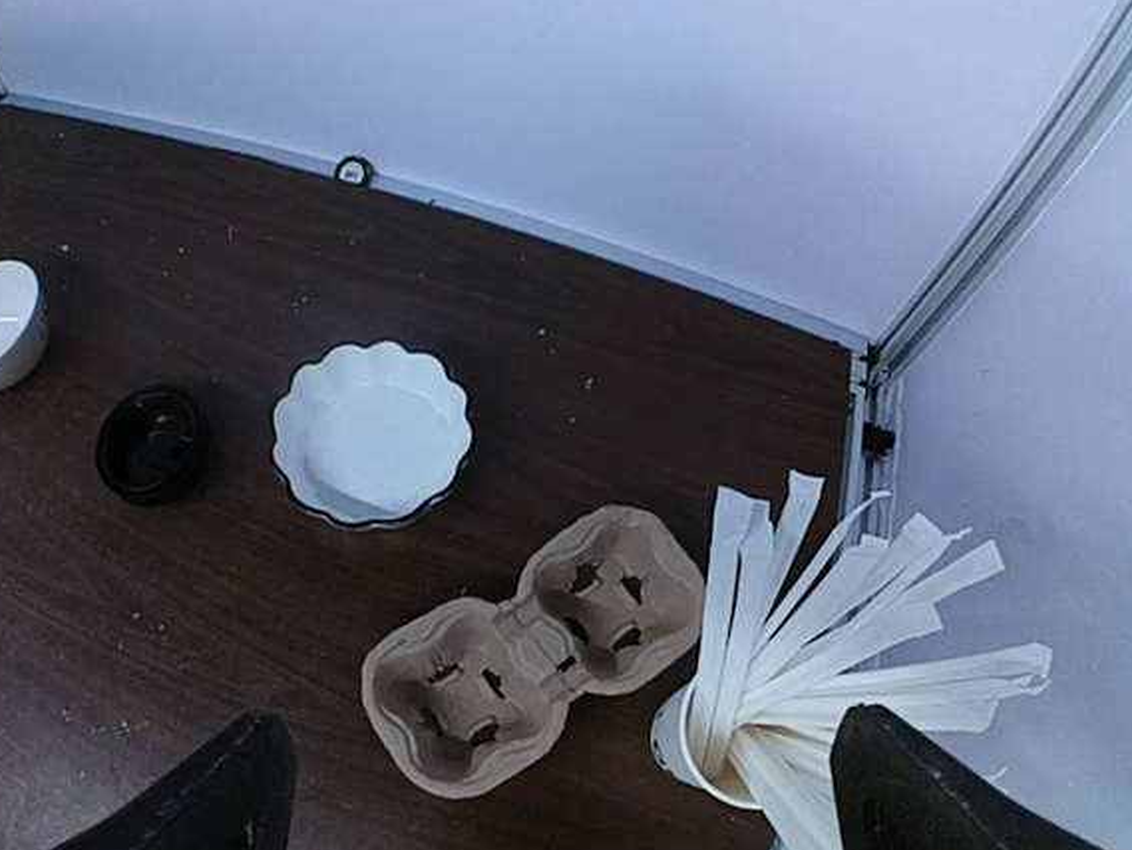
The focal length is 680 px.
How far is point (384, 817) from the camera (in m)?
0.346
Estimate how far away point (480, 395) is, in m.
0.507
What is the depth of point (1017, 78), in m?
0.360
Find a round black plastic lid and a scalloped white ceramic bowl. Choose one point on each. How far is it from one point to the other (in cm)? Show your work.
Round black plastic lid: pixel (156, 438), depth ≈ 43.6 cm
Scalloped white ceramic bowl: pixel (373, 428), depth ≈ 47.0 cm
Offset in the image plane ≈ 16.3 cm
Depth offset = 47.0 - 43.6 = 3.4 cm
Total distance = sqrt(offset in the image plane^2 + depth offset^2) = sqrt(16.3^2 + 3.4^2) = 16.7 cm
